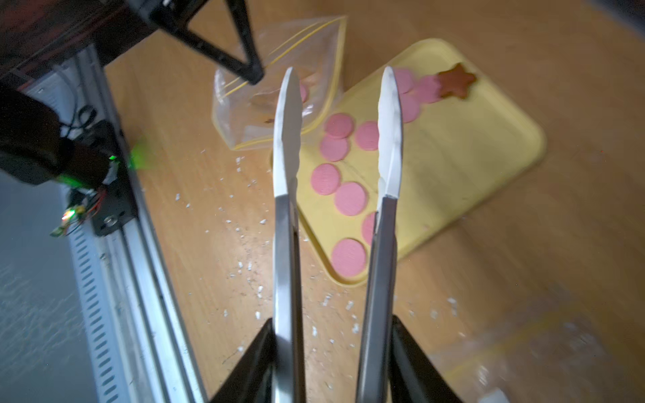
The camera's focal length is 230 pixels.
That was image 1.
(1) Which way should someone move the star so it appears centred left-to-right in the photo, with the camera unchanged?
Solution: left
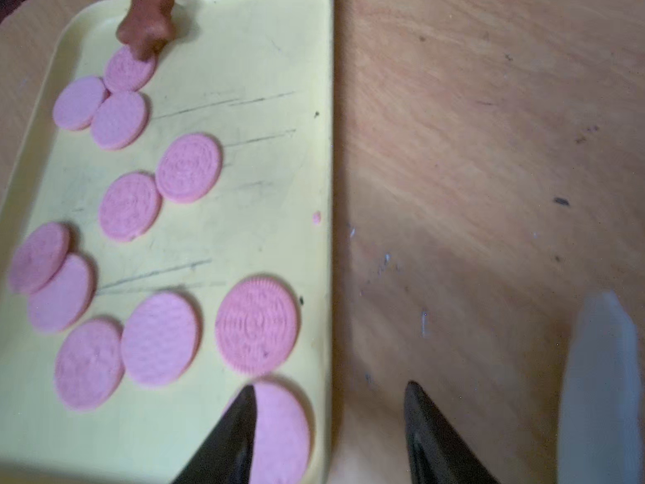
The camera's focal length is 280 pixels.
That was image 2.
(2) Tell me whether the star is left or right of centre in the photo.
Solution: left
